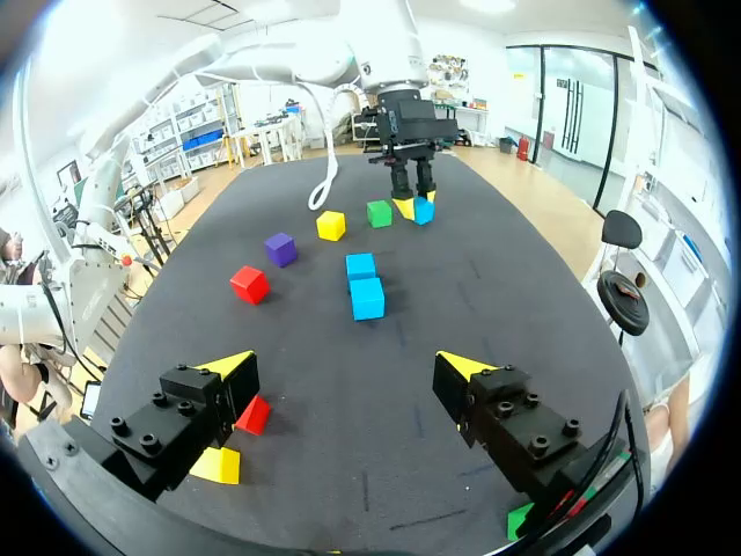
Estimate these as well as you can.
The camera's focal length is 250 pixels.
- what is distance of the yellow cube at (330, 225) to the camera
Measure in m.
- 0.337 metres.
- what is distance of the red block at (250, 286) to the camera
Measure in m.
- 0.252 metres.
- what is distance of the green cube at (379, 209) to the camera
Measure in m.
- 0.359 metres.
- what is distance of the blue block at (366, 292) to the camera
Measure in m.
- 0.235 metres.
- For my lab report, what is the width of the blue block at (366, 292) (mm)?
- 30 millimetres or so.
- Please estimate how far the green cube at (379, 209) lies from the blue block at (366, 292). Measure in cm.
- They're about 16.9 centimetres apart.
